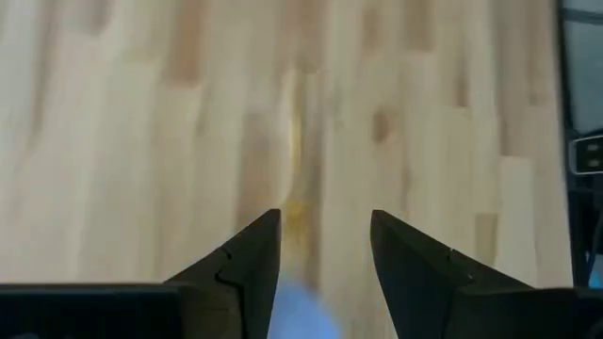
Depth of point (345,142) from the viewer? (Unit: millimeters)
Measured from the camera, point (345,142) is 330 millimetres away.
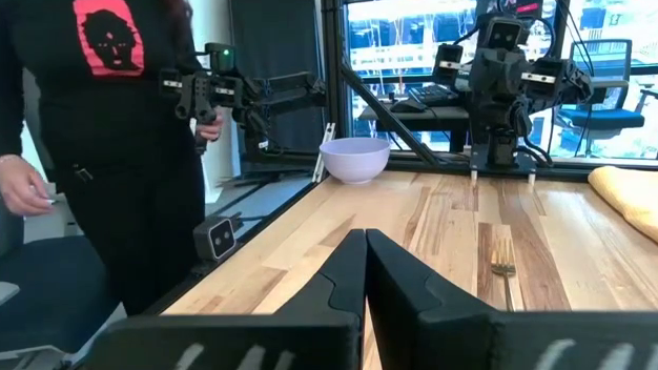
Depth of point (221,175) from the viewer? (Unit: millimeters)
Measured from the camera, point (221,175) is 3220 millimetres away.
